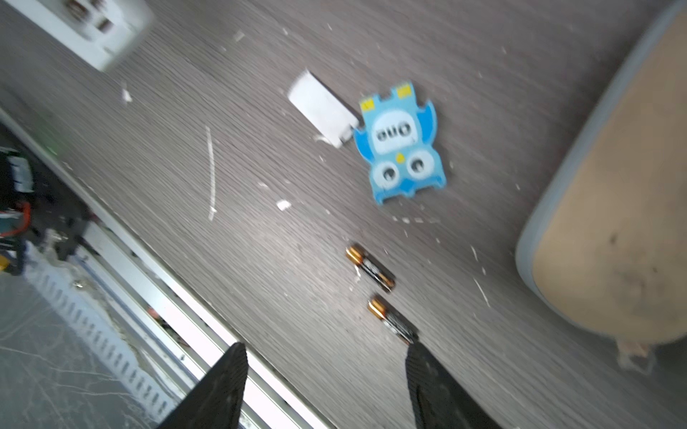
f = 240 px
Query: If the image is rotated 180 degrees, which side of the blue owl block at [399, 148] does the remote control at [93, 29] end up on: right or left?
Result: right
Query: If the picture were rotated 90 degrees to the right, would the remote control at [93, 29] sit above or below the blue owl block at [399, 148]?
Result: above
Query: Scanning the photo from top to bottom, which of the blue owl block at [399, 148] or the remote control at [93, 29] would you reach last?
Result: the blue owl block
